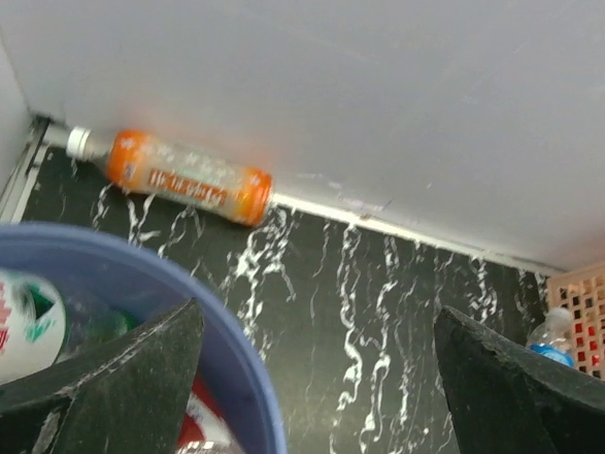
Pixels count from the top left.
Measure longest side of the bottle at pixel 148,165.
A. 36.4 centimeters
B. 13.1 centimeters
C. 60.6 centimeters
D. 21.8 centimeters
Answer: D. 21.8 centimeters
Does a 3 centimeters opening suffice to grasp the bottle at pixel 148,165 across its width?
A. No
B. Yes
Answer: A. No
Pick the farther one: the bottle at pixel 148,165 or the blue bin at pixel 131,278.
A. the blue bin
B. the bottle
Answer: B. the bottle
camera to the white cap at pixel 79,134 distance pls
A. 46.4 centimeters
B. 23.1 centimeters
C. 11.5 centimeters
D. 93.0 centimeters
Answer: A. 46.4 centimeters
